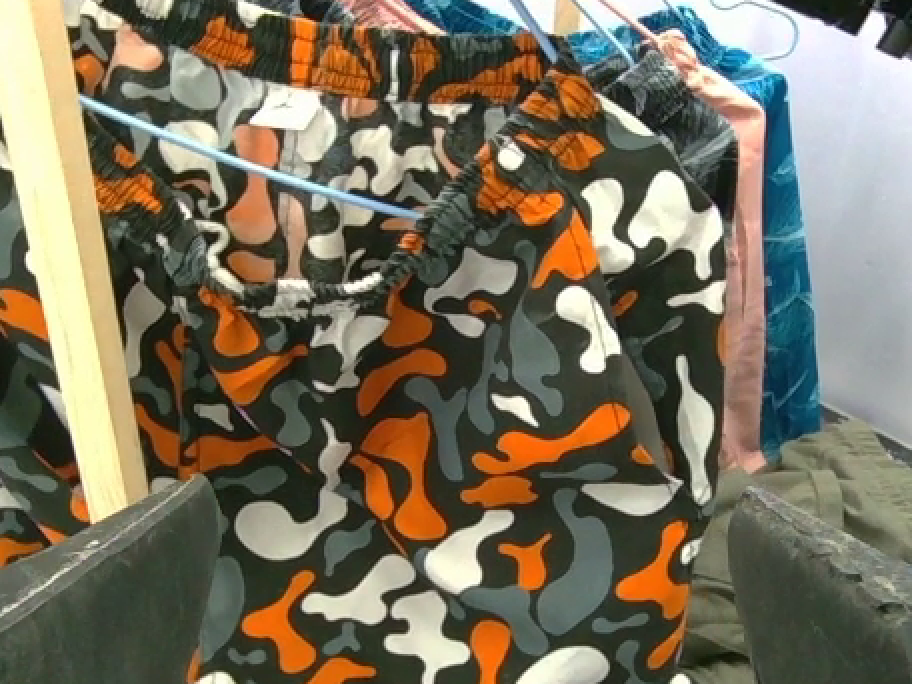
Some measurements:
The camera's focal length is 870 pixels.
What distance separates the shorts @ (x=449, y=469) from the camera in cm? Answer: roughly 36.4 cm
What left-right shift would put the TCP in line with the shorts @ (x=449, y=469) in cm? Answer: left: 1.1 cm
